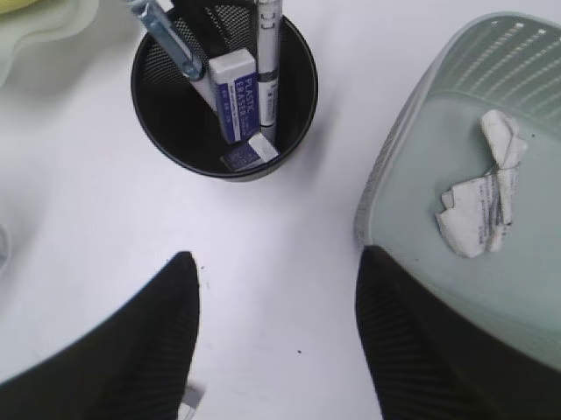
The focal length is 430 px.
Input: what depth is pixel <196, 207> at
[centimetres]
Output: 28.5 centimetres
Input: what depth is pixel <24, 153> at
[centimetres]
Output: 27.9 centimetres
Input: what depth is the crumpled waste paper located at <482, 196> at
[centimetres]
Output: 27.7 centimetres
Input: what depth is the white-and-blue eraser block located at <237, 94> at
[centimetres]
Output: 20.4 centimetres
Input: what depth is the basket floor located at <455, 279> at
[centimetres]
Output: 29.1 centimetres
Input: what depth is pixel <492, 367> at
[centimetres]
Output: 6.7 centimetres
